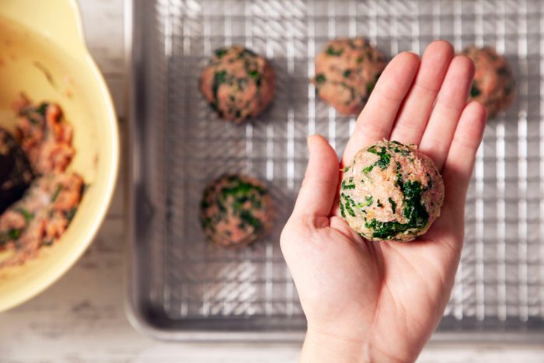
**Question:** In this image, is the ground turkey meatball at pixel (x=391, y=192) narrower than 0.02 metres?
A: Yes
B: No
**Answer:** B

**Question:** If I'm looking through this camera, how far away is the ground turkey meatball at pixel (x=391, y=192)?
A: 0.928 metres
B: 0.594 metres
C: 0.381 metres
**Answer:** C

